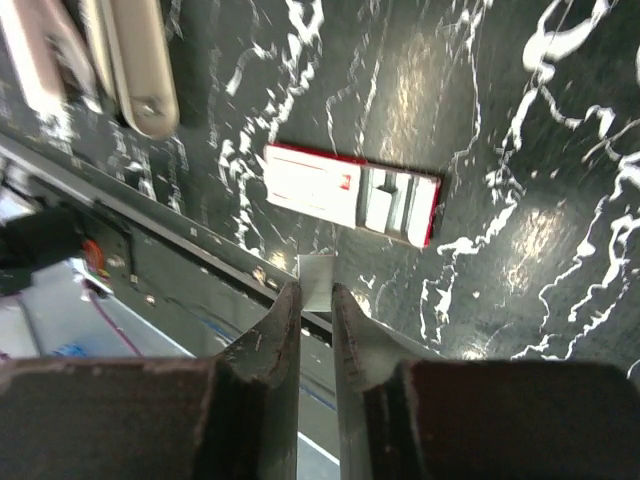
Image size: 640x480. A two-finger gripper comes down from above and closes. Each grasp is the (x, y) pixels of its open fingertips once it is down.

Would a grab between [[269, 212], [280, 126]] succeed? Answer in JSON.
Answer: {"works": false, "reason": "off_balance"}

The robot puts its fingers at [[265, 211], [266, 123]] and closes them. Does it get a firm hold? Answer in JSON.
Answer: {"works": false, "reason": "slips"}

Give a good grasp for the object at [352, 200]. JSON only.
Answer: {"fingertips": [[343, 236], [351, 139]]}

